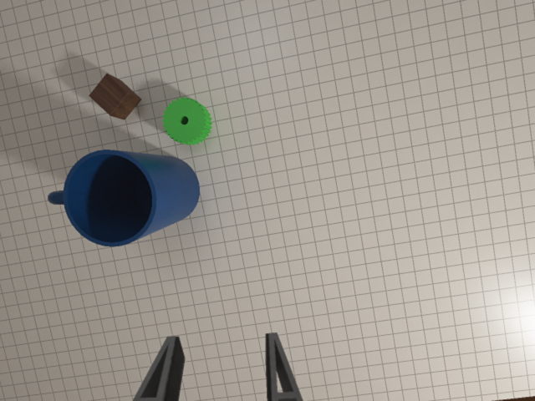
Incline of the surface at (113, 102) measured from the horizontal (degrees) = 1
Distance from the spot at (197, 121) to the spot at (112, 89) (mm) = 81
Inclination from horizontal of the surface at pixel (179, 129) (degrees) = 0
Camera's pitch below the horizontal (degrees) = 83
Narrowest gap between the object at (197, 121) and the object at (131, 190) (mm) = 15
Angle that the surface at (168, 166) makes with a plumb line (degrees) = 0
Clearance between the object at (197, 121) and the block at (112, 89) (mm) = 33
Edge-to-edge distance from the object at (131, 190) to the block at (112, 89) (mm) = 46
